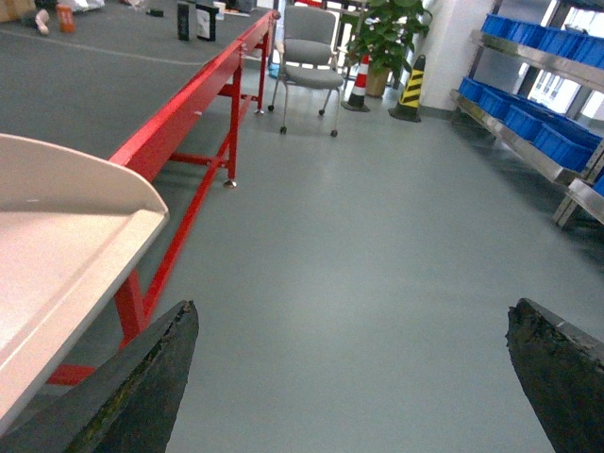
The range from the camera to the spot at (164, 301) is 1468 millimetres.
The range from the camera to the spot at (78, 136) is 742 millimetres.
The range from the camera to the spot at (146, 337) is 83 millimetres.
